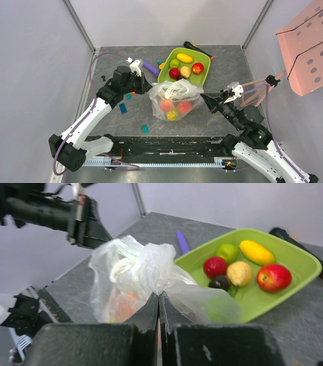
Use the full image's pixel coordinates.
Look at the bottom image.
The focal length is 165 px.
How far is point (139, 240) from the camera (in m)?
0.80
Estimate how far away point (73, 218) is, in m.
0.30
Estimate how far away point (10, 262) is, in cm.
64.9
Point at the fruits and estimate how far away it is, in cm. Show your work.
Pixel: (274, 277)
Endpoints: (268, 264), (279, 290)
Apparent span = sqrt((279 - 268)^2 + (290 - 264)^2) = 28 px
Real span: about 7.3 cm
Distance = focal length * real span / apparent span = 165 * 7.3 / 28 = 43.0 cm
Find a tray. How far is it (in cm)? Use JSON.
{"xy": [300, 263], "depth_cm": 45.8}
